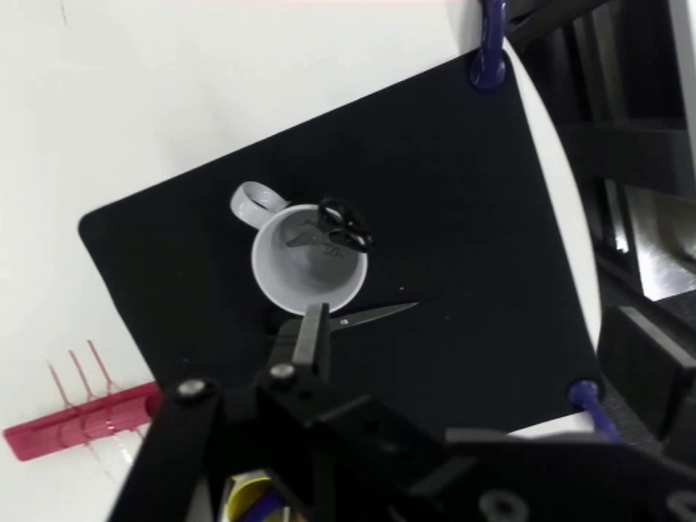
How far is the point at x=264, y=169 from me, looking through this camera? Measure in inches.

19.2 in or so.

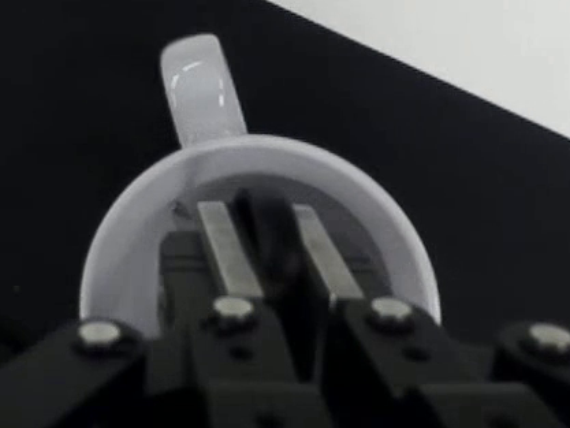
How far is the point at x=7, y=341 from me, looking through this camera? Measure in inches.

14.2 in or so.

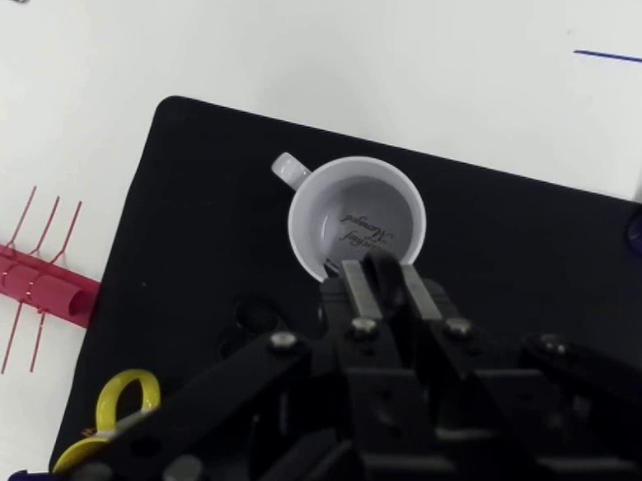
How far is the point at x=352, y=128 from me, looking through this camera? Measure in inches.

19.5 in or so.

